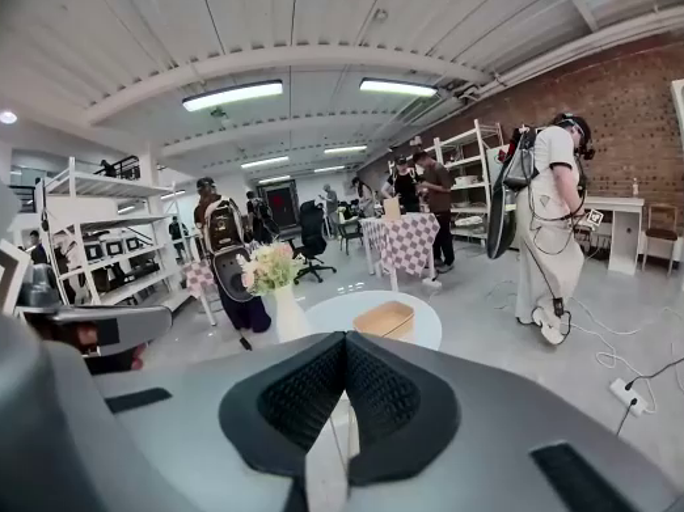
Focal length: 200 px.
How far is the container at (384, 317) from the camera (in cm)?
55.3
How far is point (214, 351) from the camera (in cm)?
142.6
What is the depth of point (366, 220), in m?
2.330
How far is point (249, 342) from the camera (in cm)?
152.8
